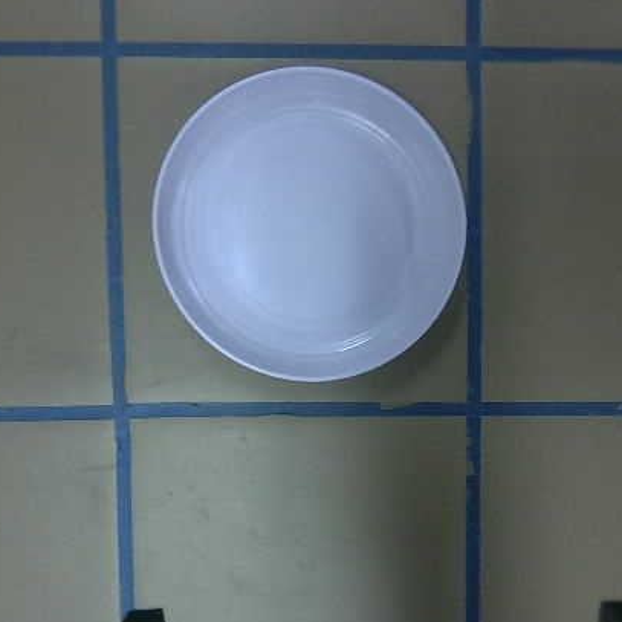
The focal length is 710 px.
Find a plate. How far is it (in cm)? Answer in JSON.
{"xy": [309, 225], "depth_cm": 47.5}
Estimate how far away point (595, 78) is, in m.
0.48
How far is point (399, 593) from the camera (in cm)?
50.3
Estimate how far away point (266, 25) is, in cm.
47.1
